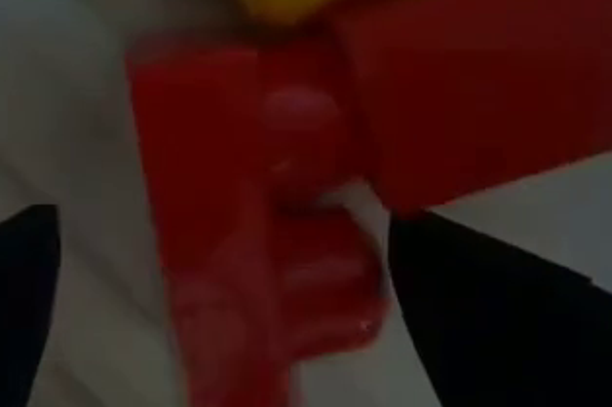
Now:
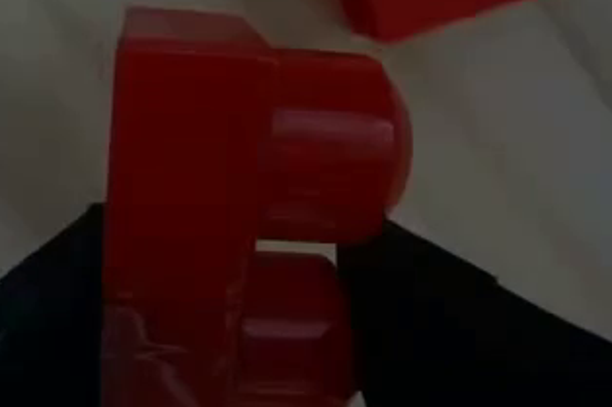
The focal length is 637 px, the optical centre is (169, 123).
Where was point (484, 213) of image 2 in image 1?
hidden
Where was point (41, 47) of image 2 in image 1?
out of view
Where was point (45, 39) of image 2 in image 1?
out of view
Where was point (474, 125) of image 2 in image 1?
hidden
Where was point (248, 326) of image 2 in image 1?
on the gripper
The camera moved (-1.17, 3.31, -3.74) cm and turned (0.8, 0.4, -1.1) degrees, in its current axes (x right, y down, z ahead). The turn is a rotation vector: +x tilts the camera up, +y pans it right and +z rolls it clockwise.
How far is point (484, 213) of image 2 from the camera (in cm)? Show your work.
Match in image 1: hidden, so can't triangulate
Estimated depth ≈ 17.7 cm
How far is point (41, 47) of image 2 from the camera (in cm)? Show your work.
Match in image 1: out of view, so can't triangulate
Estimated depth ≈ 17.0 cm
